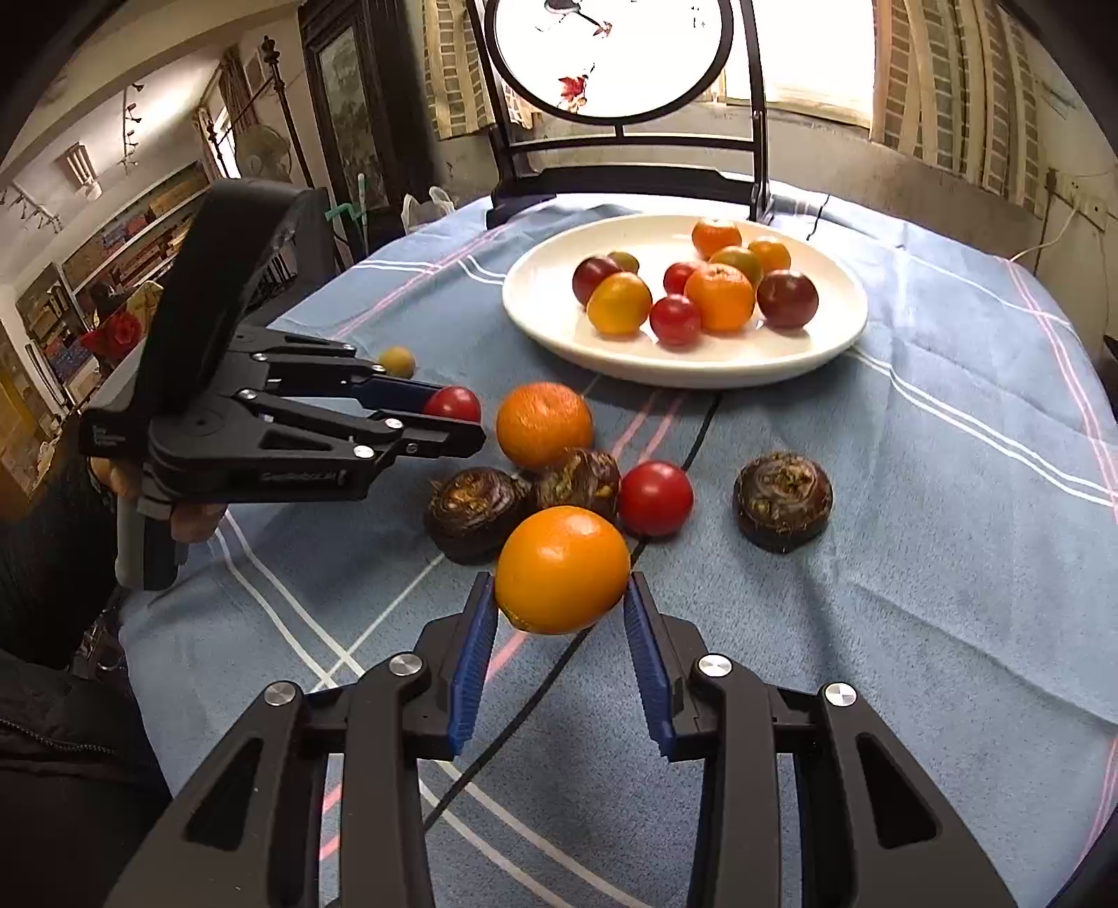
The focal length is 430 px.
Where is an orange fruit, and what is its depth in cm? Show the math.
Pixel: (541, 420)
Opposite edges: (498, 443), (585, 403)
Size in pixels = √((585 - 498)² + (443 - 403)²) = 96 px
Real size ≈ 4.3 cm
Distance from the camera = focal length · real size / size in pixels = 430 · 4.3 / 96 = 19.3 cm
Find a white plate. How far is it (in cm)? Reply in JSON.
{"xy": [541, 304], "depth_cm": 29.2}
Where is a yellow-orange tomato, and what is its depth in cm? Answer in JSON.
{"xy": [708, 235], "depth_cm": 30.2}
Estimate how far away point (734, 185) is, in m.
0.373
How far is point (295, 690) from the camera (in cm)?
6.1
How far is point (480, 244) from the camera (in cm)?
44.5
